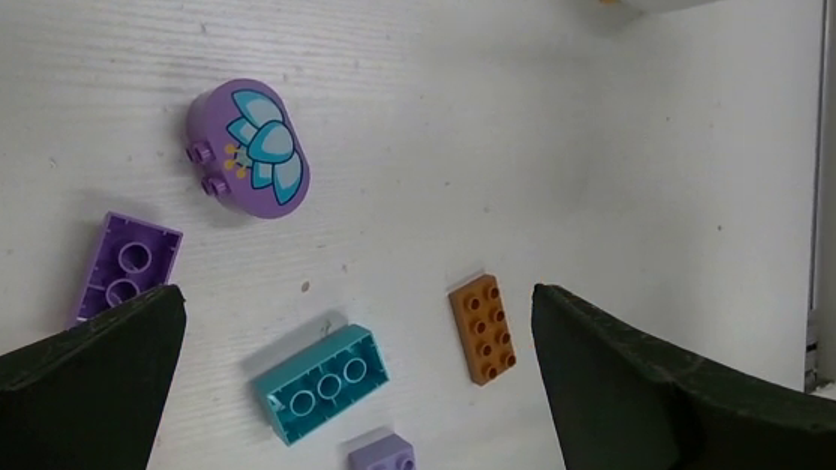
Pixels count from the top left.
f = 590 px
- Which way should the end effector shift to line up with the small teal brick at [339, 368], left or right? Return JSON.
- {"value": "left"}
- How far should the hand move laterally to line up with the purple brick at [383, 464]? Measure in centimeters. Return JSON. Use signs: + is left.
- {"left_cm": -1.0}
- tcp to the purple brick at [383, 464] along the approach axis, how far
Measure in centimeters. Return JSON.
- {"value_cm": 2.3}
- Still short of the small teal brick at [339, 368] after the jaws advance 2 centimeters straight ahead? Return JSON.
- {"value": true}
